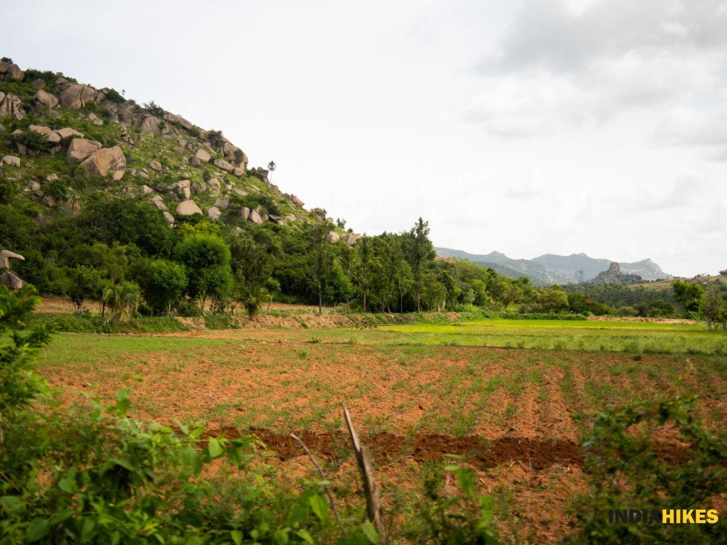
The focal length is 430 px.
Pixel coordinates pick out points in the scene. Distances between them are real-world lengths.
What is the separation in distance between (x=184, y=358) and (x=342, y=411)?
36.1ft

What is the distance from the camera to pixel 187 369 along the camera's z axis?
674 inches

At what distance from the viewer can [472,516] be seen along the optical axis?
2686 millimetres

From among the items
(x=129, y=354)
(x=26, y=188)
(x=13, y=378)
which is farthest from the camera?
(x=26, y=188)

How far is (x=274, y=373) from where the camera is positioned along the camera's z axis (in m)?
16.8

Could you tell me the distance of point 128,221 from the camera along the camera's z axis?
5756 centimetres

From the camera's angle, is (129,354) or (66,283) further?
(66,283)

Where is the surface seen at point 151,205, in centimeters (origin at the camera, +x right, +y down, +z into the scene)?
(-3191, -1013, 6419)

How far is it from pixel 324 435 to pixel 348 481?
21.3 ft

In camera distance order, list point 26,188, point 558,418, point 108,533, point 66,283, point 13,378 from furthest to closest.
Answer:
point 26,188, point 66,283, point 558,418, point 13,378, point 108,533

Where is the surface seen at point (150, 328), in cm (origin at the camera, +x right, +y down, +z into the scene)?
(-1592, 422, 3186)

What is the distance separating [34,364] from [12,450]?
28.7 inches

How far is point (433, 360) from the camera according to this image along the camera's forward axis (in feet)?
69.6

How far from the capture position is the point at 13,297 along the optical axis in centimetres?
294

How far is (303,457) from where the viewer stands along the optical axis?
8.12 meters

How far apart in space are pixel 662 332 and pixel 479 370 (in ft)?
121

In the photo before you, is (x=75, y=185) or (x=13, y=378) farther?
(x=75, y=185)

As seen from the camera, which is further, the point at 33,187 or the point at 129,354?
the point at 33,187

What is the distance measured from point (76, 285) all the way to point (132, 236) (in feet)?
97.8

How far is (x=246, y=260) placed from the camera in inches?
1853

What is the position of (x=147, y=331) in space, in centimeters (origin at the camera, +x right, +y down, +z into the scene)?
(-1597, 434, 3153)

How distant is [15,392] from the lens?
9.16 ft

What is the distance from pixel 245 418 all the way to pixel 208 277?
3138 cm
